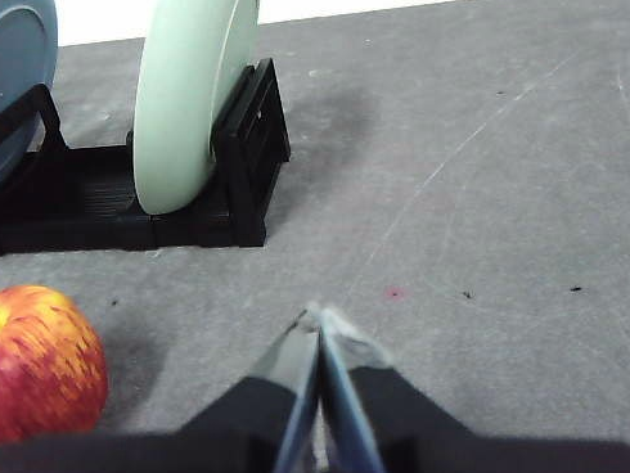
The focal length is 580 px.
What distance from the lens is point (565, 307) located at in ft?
0.93

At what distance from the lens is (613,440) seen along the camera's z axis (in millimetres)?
226

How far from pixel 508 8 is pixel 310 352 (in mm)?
646

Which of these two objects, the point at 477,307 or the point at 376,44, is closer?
the point at 477,307

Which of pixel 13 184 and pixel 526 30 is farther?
pixel 526 30

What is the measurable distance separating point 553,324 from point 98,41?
709 millimetres

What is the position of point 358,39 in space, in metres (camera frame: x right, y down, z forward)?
(0.048, -0.220, 0.638)

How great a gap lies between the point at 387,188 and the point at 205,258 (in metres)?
0.13

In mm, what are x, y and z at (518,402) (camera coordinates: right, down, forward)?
(85, 69, 245)

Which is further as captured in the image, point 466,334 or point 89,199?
point 89,199

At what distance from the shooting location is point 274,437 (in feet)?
0.26

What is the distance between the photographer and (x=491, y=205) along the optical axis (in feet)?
1.17

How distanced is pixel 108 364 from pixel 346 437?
0.757ft

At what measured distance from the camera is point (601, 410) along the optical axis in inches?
9.31

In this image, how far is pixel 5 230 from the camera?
38.2cm

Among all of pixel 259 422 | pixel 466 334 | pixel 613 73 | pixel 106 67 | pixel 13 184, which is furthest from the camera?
pixel 106 67

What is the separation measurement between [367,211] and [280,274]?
7.5 cm

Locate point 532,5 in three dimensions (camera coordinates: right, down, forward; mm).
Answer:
(243, -258, 638)

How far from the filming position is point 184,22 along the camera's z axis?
26.6 centimetres

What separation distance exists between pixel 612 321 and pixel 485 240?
0.08m

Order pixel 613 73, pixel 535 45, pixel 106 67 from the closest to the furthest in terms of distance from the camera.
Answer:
1. pixel 613 73
2. pixel 535 45
3. pixel 106 67

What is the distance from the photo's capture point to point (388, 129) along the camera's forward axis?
18.03 inches

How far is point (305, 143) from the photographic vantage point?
459 mm
